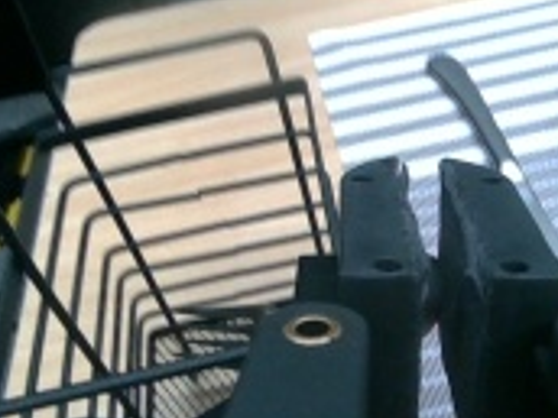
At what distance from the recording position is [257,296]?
32.0 cm

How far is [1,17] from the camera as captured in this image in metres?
1.324

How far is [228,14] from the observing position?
49.8 centimetres

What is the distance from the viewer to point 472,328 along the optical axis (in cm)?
8.2

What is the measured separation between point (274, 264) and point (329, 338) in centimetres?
25.5

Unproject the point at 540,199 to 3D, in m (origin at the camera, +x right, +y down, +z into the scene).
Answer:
(0.125, -0.005, 0.325)

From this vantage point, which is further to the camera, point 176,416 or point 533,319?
point 176,416

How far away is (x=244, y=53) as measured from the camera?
1.505ft

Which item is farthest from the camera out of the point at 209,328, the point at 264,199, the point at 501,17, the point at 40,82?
the point at 40,82

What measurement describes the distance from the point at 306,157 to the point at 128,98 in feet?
0.443

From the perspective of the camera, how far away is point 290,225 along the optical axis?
346 mm

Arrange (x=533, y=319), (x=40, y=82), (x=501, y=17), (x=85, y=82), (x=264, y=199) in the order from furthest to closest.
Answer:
(x=40, y=82) > (x=85, y=82) > (x=501, y=17) > (x=264, y=199) > (x=533, y=319)

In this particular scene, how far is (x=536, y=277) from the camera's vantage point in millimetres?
75

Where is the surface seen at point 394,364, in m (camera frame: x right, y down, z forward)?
(0.013, 0.018, 0.081)

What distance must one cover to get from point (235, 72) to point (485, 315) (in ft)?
1.267

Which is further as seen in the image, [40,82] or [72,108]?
[40,82]

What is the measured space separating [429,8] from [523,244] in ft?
1.334

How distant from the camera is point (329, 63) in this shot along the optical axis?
0.433 m

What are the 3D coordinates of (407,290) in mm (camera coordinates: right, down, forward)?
(15, 9, 80)

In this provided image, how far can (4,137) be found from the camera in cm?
144.7

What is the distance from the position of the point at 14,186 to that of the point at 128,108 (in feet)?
3.319

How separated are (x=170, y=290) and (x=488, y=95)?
0.661ft

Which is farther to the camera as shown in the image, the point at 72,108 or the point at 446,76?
the point at 72,108
